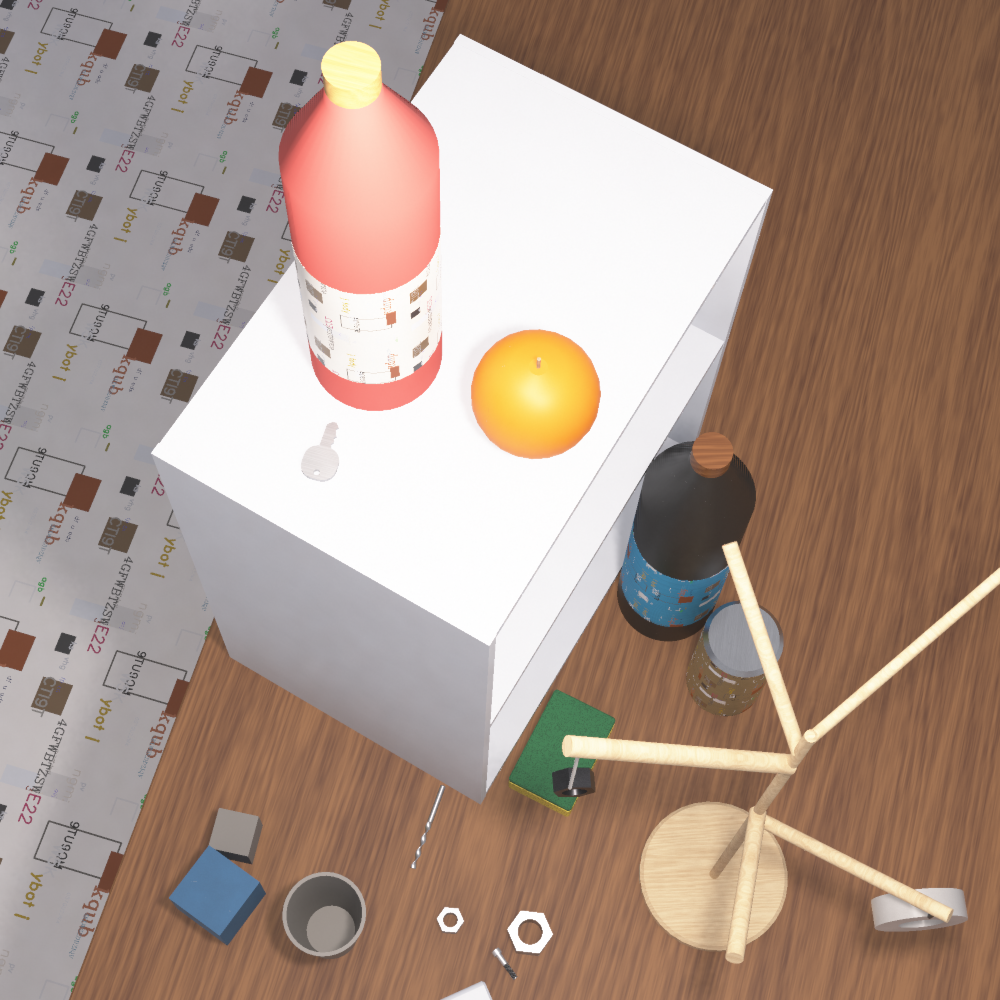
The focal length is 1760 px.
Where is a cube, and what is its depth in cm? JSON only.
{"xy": [236, 835], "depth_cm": 144.8}
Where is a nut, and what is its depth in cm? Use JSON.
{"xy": [579, 782], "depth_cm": 116.1}
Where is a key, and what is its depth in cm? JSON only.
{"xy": [322, 457], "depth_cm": 114.3}
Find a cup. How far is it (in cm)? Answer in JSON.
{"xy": [324, 915], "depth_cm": 145.4}
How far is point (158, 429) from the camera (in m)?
2.441
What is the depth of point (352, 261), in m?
0.983
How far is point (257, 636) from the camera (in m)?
1.420
